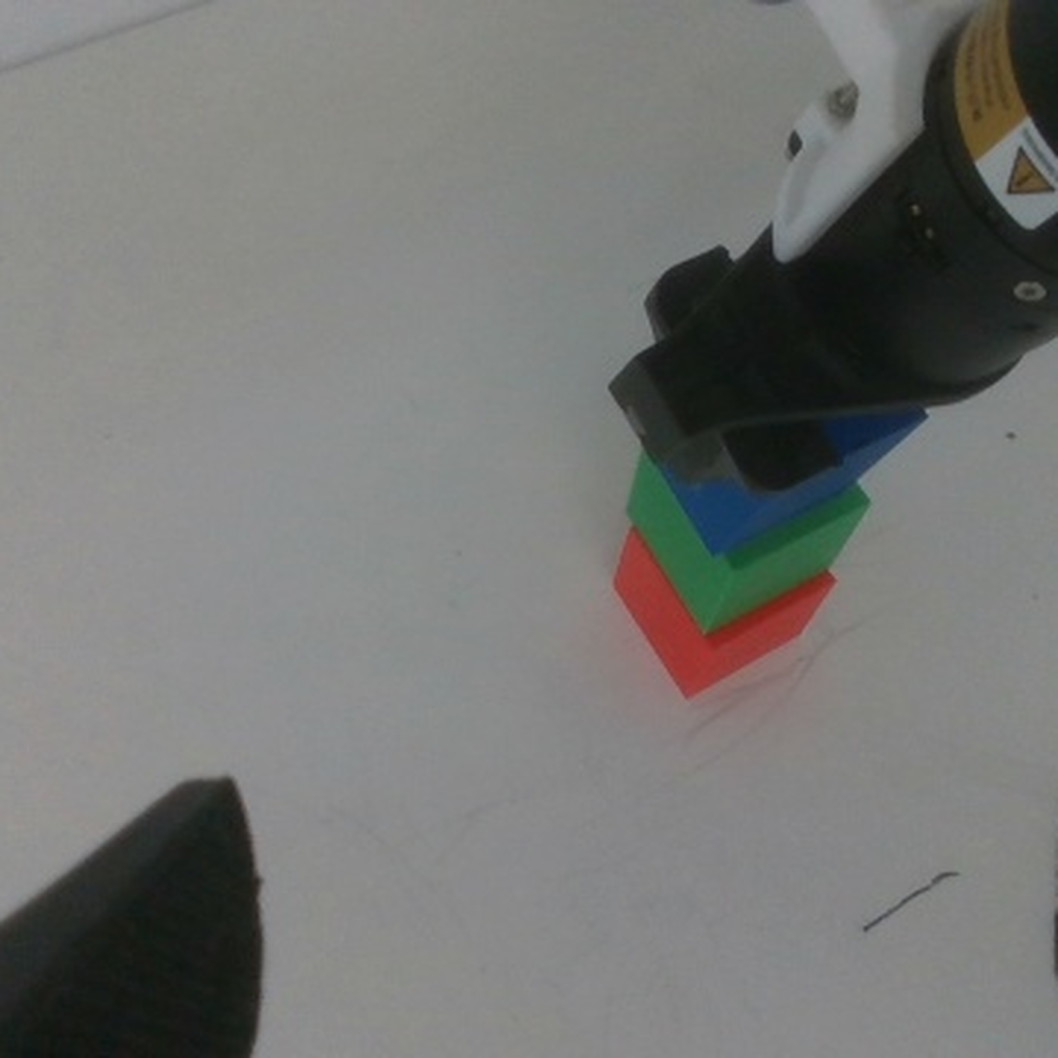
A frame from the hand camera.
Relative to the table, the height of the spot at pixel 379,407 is zero millimetres.
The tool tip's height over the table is three hundred twenty-one millimetres.
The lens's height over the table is four hundred forty millimetres.
